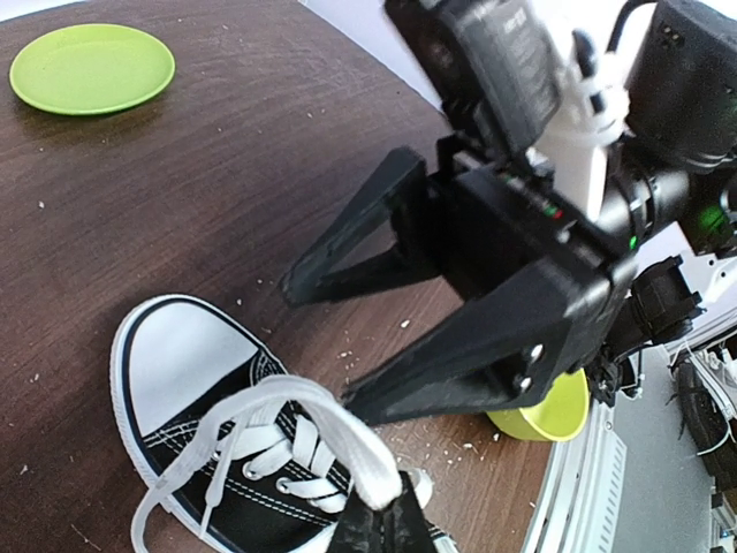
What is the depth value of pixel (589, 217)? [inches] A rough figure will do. 5 in.
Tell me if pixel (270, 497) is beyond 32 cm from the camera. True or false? False.
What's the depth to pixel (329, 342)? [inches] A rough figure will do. 10 in.
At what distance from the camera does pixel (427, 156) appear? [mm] 444 mm.
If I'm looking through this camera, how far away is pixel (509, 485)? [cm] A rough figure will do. 26 cm.
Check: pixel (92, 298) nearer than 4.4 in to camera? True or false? False.
